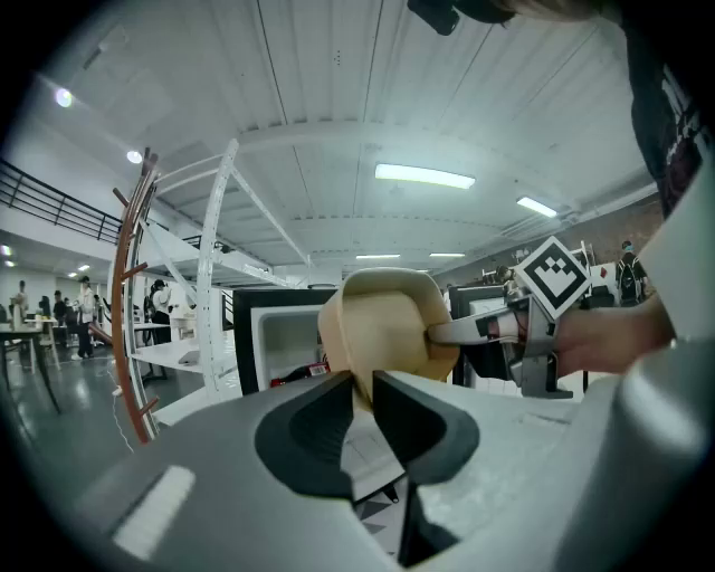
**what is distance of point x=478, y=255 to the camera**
434.4 centimetres

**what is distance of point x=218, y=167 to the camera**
53.4 centimetres

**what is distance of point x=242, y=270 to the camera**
74.1 centimetres

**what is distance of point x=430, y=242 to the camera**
444.8 centimetres

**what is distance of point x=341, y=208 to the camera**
283.5 centimetres

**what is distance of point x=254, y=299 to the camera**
18.7 centimetres

